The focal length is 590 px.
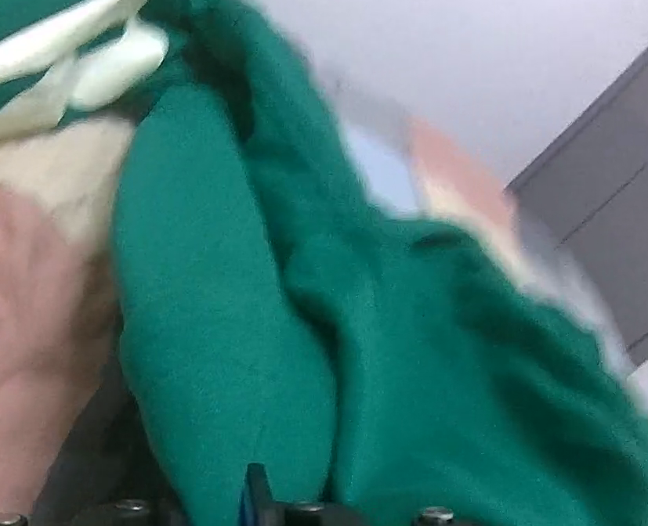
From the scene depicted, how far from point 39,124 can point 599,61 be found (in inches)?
80.01

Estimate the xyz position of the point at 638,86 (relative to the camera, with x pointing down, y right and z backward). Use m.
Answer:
(-0.668, 1.161, -1.857)

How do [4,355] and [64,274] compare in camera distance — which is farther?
[64,274]

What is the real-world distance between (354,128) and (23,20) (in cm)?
49.0

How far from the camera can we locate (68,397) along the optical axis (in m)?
0.245

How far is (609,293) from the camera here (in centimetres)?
164.1

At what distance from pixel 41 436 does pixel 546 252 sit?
0.869 metres

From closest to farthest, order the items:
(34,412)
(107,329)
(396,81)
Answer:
(34,412) → (107,329) → (396,81)

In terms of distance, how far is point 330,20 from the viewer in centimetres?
173.5

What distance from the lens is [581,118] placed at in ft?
6.672

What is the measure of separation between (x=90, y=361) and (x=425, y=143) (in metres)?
0.677

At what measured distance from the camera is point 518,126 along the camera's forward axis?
2.021 metres

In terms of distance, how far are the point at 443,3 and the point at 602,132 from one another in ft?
2.403

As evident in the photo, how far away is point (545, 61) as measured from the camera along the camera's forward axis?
186.4 centimetres

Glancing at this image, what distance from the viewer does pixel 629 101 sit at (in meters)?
1.873

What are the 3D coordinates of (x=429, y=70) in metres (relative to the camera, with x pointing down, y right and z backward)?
(-0.640, 0.363, -1.866)

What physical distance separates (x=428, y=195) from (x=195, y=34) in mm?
401

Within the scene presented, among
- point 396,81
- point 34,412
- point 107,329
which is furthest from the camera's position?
point 396,81

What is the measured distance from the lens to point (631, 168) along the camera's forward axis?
175.7 centimetres

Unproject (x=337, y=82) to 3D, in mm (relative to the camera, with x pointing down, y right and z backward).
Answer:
(-257, 25, -815)

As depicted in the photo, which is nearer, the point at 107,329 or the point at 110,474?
the point at 110,474

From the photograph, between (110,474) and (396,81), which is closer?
(110,474)

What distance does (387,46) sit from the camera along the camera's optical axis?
1801mm
